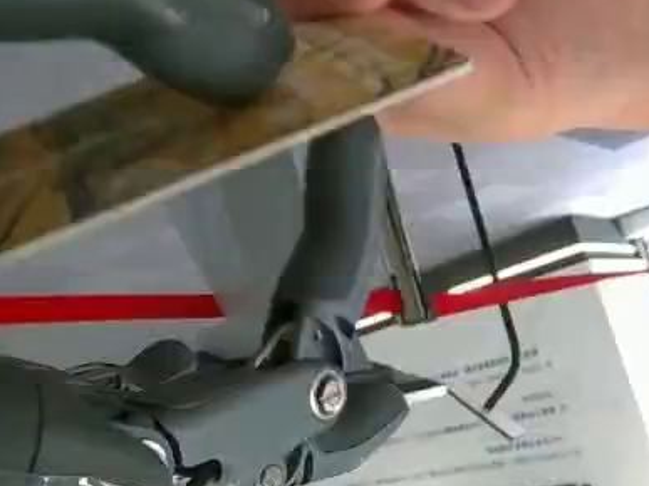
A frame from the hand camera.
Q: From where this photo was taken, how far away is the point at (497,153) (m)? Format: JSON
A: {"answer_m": 3.62}
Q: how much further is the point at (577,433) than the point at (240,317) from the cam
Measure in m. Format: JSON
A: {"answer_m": 4.00}
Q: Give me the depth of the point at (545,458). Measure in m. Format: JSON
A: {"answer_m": 5.20}
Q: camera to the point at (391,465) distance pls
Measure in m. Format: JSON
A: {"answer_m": 5.99}
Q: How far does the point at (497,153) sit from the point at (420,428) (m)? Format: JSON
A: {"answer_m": 2.93}
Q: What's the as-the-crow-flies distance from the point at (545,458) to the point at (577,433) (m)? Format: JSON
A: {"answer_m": 0.29}
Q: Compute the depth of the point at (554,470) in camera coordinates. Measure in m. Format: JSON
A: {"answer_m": 5.15}
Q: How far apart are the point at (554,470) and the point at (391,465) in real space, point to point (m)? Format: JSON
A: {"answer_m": 1.35}
